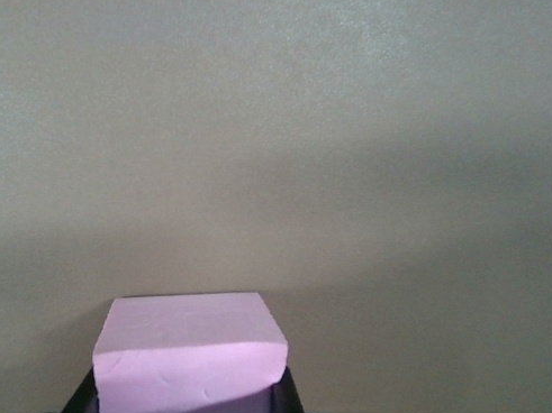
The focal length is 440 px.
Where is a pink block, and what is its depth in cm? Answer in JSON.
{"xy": [188, 365], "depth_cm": 13.5}
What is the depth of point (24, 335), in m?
0.188
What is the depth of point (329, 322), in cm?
20.0
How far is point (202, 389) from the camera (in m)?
0.138
